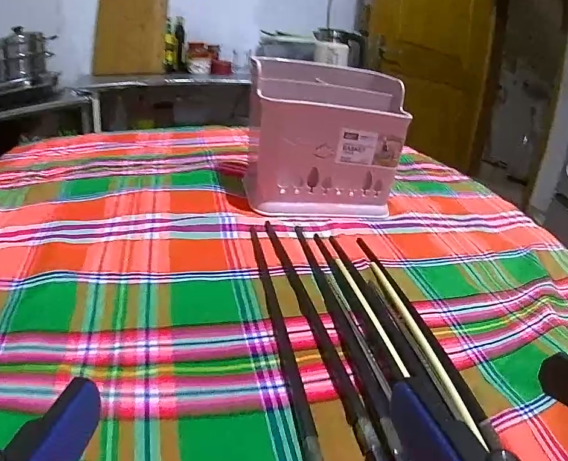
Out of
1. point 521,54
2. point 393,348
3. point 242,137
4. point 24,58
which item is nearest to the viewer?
point 393,348

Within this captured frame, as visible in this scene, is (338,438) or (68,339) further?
(68,339)

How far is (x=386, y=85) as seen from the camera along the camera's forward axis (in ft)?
1.221

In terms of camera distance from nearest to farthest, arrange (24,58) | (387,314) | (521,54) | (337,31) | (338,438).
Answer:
(338,438)
(387,314)
(24,58)
(337,31)
(521,54)

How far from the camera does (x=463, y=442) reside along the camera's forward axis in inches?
2.77

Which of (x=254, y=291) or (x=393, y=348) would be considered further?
(x=254, y=291)

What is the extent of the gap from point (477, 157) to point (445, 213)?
3333 millimetres

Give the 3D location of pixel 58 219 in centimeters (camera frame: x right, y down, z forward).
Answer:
(-20.4, -1.5, 29.5)

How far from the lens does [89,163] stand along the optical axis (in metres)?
0.419

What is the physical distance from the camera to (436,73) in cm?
168.7

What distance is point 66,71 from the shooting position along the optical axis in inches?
53.53

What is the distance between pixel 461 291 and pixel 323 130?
0.179 meters

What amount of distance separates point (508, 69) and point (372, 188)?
148.23 inches

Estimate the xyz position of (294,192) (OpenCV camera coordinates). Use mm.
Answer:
(10, -36, 350)

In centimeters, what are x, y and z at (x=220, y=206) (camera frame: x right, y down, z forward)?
(-5.8, -2.3, 34.2)

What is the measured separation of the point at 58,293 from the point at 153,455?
0.137 metres

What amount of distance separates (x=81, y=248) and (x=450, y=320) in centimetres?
28.2

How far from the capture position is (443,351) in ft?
0.671

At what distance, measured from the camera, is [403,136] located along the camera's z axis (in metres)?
0.340

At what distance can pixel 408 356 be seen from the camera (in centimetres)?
20.0

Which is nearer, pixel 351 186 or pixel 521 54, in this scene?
pixel 351 186

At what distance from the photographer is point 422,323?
0.230 metres

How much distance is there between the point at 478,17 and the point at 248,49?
51.15 inches
